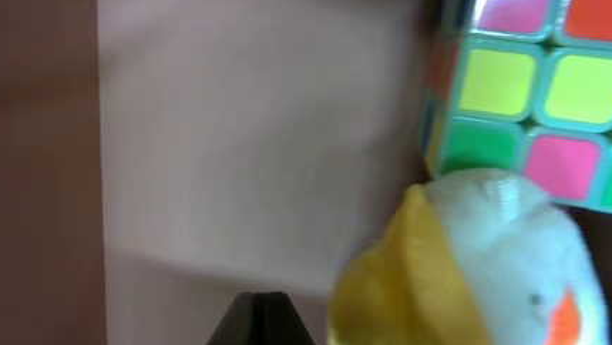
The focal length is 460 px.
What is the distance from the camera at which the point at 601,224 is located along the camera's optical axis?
145 millimetres

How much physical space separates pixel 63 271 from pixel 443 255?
5.97 inches

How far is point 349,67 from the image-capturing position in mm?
171

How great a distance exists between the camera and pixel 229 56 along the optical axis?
17.5 centimetres

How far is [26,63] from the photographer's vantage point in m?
0.138

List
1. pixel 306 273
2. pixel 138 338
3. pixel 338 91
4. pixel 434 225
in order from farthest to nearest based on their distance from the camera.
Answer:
pixel 138 338 > pixel 306 273 > pixel 338 91 > pixel 434 225

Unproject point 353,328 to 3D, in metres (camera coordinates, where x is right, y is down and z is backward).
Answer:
(0.009, 0.031, -0.096)

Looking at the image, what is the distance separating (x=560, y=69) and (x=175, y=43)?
0.425ft

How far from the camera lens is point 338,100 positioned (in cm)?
17.5

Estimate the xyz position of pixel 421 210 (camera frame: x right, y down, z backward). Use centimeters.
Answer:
(2.3, 0.8, -9.8)

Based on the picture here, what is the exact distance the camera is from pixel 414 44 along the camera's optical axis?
0.166 m

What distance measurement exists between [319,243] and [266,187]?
0.104 ft

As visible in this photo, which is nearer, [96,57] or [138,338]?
[96,57]

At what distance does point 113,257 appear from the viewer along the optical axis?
210 millimetres

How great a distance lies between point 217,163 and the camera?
18.9 centimetres

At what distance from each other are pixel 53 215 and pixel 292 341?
132mm

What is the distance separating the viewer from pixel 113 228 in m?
0.205

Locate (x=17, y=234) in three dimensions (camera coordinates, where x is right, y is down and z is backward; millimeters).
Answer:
(-97, 21, -147)

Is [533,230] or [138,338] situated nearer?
[533,230]

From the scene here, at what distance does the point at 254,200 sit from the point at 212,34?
69 millimetres

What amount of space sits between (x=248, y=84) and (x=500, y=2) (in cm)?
9.6

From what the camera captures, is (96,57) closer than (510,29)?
No

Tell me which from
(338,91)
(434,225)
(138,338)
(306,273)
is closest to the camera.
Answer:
(434,225)
